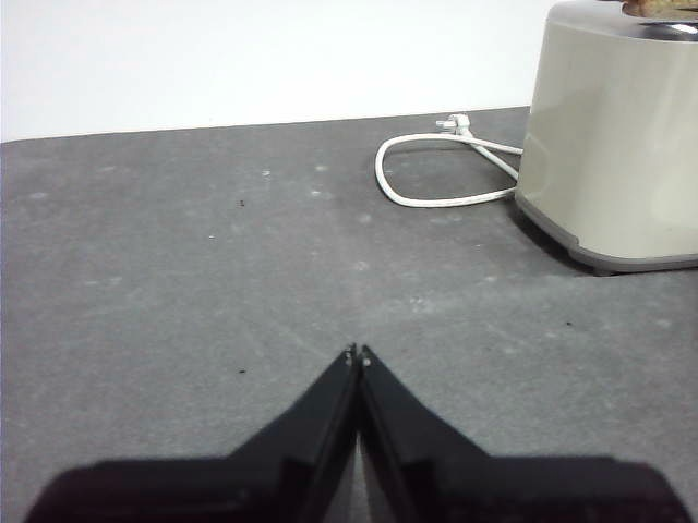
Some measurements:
Prompt: Find how much deeper the surface at (279, 325) is than the surface at (588, 432) in this image. Tell me briefly.
Response: Estimated 7.7 cm.

Prompt: Which of the two, the surface at (540, 391) or the surface at (437, 319), is further from the camera? Answer in a sentence.
Response: The surface at (437, 319) is the more distant one.

Prompt: i need the depth for the surface at (61, 57)
Answer in a sentence.
Response: The camera is 64.4 cm from the surface at (61, 57).

Prompt: The surface at (549, 319) is how far from the camera? Tell me briefly.
Response: Maybe 34.3 cm.

Prompt: how far away is the surface at (53, 26) from the camera in this shot
Answer in a sentence.
Response: The surface at (53, 26) sits about 62.5 cm away.

Prompt: what's the real distance the surface at (437, 319) to the surface at (61, 57)
Tell me briefly.
Response: ~61.4 cm

